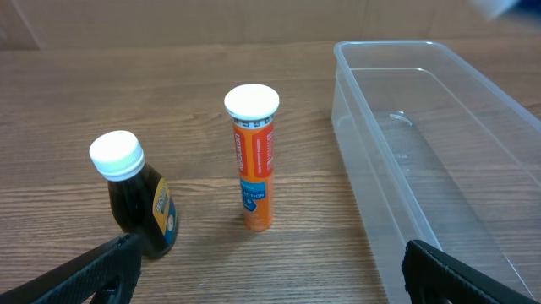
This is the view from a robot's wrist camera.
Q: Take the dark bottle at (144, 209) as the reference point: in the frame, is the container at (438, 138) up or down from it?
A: Up.
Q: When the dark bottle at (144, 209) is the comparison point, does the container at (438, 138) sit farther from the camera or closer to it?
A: Farther.
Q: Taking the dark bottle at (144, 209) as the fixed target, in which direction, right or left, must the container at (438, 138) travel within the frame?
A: Left.
